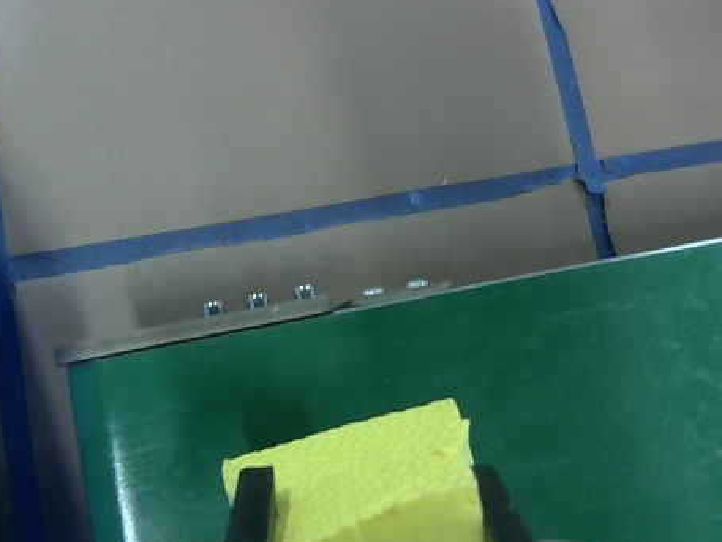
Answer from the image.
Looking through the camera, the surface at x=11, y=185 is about 27 centimetres away.
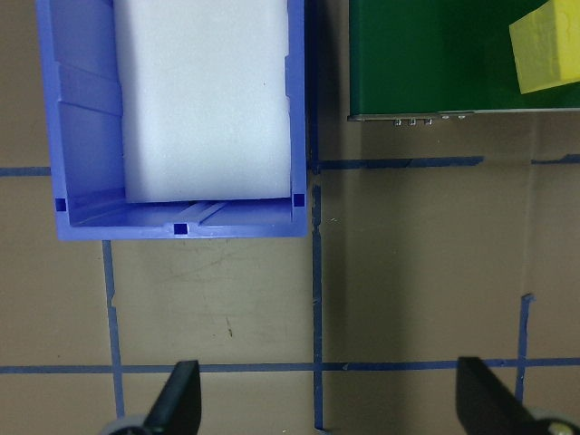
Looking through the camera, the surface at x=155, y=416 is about 11 centimetres away.
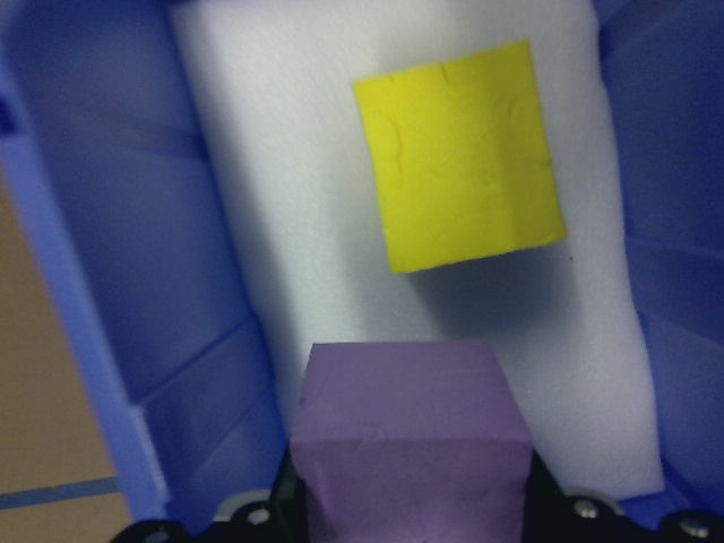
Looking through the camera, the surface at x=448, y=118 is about 17 centimetres away.
